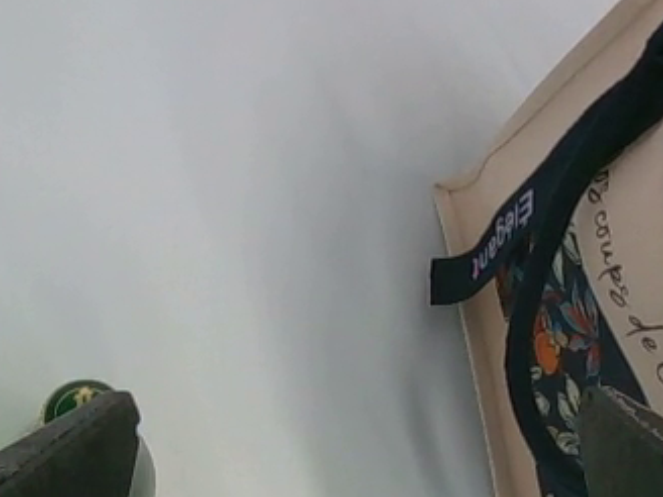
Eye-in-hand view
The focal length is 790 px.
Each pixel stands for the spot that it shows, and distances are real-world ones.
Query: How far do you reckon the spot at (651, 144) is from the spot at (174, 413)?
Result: about 11.4 inches
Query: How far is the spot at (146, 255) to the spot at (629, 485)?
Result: about 16.0 inches
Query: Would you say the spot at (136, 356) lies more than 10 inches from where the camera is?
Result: yes
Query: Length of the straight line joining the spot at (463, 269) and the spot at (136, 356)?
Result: about 8.4 inches
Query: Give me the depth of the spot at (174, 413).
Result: about 17.7 inches
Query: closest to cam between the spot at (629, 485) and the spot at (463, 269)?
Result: the spot at (629, 485)
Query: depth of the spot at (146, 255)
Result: about 19.4 inches
